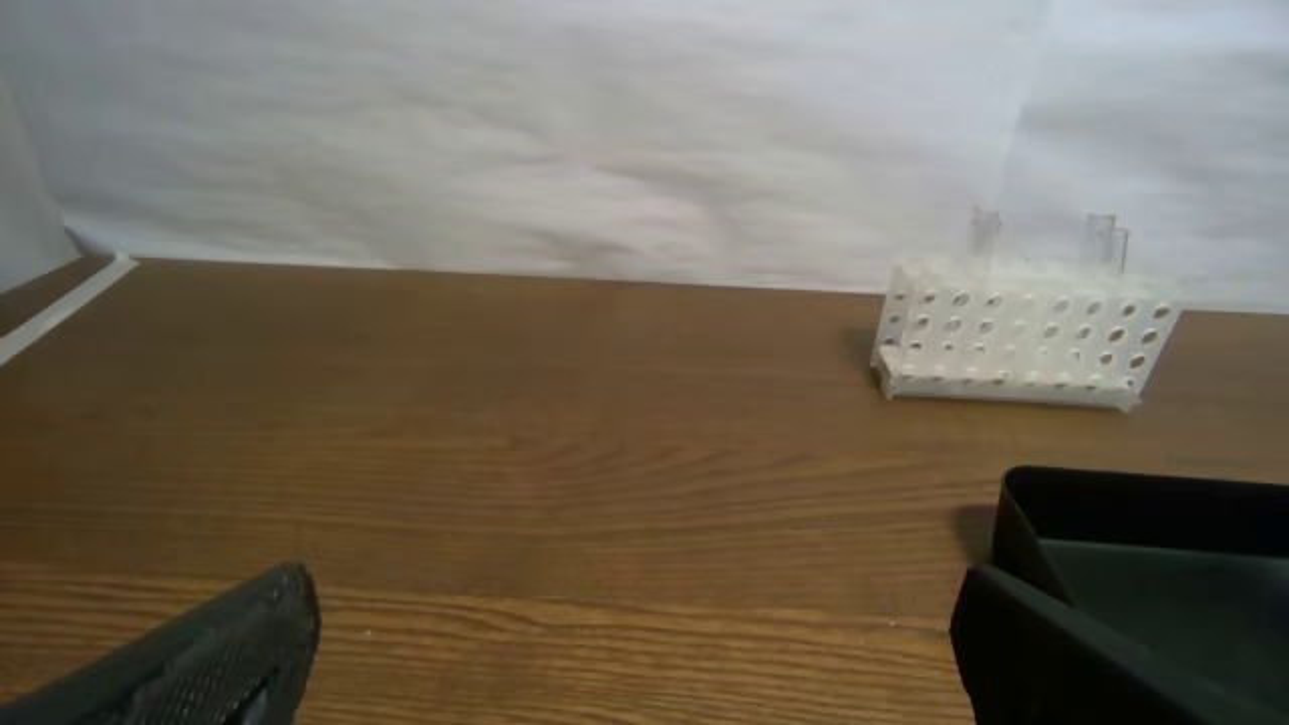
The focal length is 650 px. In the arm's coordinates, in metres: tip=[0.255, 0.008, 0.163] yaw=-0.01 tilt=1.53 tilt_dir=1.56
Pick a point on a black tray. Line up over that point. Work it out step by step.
Black tray: at (1169, 554)
Going straight down, the gripper lands: below the image
Gap right in the image: about 0.276 m
Gap up in the image: about 0.199 m
Image right, in the arm's axes = (cos(yaw), sin(yaw)) = (cos(-0.01), sin(-0.01)) = (1.000, -0.010)
Image up, in the arm's axes = (-sin(yaw), cos(yaw)) = (0.010, 1.000)
Move = gap right * image right + gap up * image up = 0.276 * (1.000, -0.010) + 0.199 * (0.010, 1.000) = (0.278, 0.196) m
New position = tip + move = (0.255, 0.008) + (0.278, 0.196) = (0.533, 0.204) m
Distance to move = sqrt(0.278^2 + 0.196^2) = 0.340 m
Lined up already (within 0.02 m)? 0.340 >= 0.02, so no
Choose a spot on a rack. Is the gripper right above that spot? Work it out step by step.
Rack: at (1026, 333)
Going straight down, the gripper lands: below the image
Gap right in the image: about 0.252 m
Gap up in the image: about 0.348 m
Image right, in the arm's axes = (cos(yaw), sin(yaw)) = (cos(-0.01), sin(-0.01)) = (1.000, -0.010)
Image up, in the arm's axes = (-sin(yaw), cos(yaw)) = (0.010, 1.000)
Move = gap right * image right + gap up * image up = 0.252 * (1.000, -0.010) + 0.348 * (0.010, 1.000) = (0.255, 0.345) m
New position = tip + move = (0.255, 0.008) + (0.255, 0.345) = (0.510, 0.353) m
Distance to move = sqrt(0.255^2 + 0.345^2) = 0.429 m
Lined up (within 0.02 m)? 0.429 >= 0.02, so no
